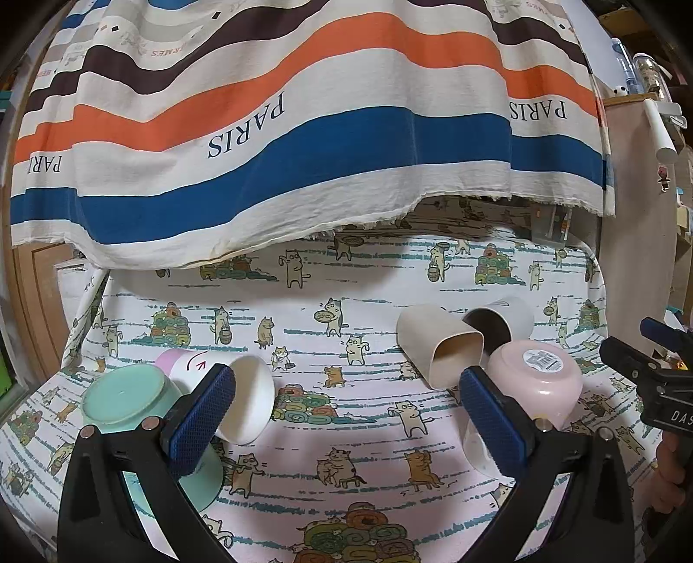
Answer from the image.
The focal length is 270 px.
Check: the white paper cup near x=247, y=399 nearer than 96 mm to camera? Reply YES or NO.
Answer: NO
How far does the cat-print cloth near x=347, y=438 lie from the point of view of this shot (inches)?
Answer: Looks like 8.2 in.
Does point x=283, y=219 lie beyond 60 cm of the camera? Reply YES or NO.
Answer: NO
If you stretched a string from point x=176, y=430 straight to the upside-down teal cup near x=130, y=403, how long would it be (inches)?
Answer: About 3.6 in, straight-line.
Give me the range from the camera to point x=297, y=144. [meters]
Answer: 0.219 m or so.
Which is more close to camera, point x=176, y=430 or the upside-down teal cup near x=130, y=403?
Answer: The closer one is point x=176, y=430.
